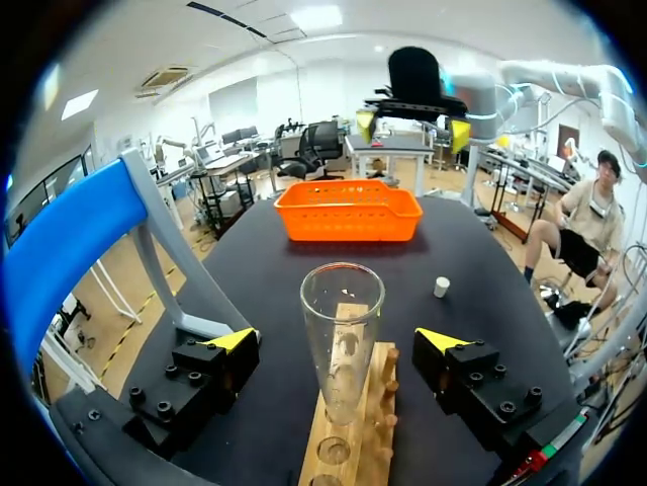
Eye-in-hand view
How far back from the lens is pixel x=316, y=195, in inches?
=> 20.6 inches
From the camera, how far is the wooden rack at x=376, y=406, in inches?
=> 6.8 inches
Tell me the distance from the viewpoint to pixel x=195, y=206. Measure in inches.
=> 101.6 inches
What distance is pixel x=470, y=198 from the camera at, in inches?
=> 78.8 inches
